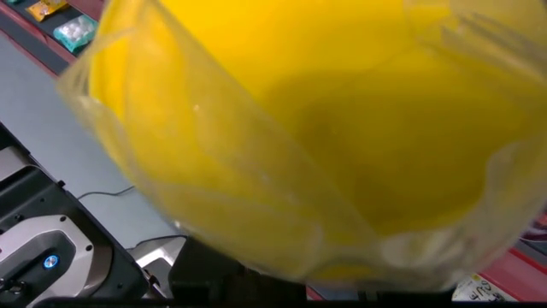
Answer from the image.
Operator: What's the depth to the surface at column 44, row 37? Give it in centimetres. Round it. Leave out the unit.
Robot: 97
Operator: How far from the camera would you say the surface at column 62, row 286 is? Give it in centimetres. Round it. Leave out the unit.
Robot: 34
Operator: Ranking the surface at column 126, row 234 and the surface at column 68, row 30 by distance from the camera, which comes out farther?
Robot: surface at column 126, row 234
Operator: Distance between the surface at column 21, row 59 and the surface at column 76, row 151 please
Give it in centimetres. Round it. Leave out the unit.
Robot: 74
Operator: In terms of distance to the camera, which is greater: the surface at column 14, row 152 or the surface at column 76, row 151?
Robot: surface at column 76, row 151
